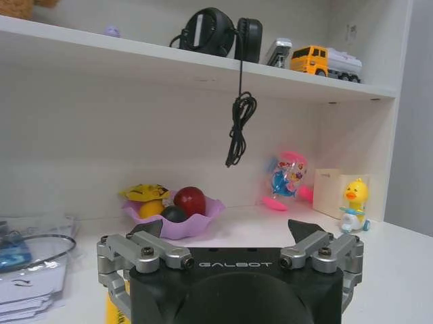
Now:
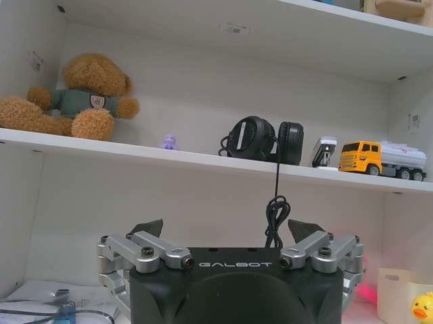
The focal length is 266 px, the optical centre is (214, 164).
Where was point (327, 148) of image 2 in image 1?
[282, 50]
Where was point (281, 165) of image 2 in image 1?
[243, 63]
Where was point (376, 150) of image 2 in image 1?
[324, 55]
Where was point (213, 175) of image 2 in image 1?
[161, 86]
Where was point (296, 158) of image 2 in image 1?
[255, 58]
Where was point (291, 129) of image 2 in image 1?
[250, 26]
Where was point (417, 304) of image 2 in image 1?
[348, 188]
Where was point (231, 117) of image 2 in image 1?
[177, 18]
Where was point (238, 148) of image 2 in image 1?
[195, 44]
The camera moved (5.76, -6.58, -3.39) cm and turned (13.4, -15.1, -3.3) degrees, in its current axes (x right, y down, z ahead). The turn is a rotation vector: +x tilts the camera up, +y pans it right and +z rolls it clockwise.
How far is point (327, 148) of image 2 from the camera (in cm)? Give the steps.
Same point in image 1: (282, 50)
Lens distortion: small
With the camera's turn undone = (282, 50) rotated by (-13.4, 15.1, 3.3) degrees = (361, 116)
Shift in x = 361 - 327 = 34 px
Pixels from centre = 361 - 214 = 147 px
Depth = (focal length * move right - pixels from centre * move ahead) / shift = (266 * 5.76 - 147 * (-3.39)) / 34 = (1532.16 - (-498.33)) / 34 = 2030.49 / 34 = 59.7 cm
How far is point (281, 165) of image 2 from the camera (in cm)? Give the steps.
Same point in image 1: (243, 63)
Lens distortion: small
With the camera's turn undone = (243, 63) rotated by (-13.4, 15.1, 3.3) degrees = (318, 129)
Shift in x = 318 - 281 = 37 px
Pixels from centre = 318 - 214 = 104 px
Depth = (focal length * move right - pixels from centre * move ahead) / shift = (266 * 5.76 - 104 * (-3.39)) / 37 = (1532.16 - (-352.56)) / 37 = 1884.72 / 37 = 50.9 cm
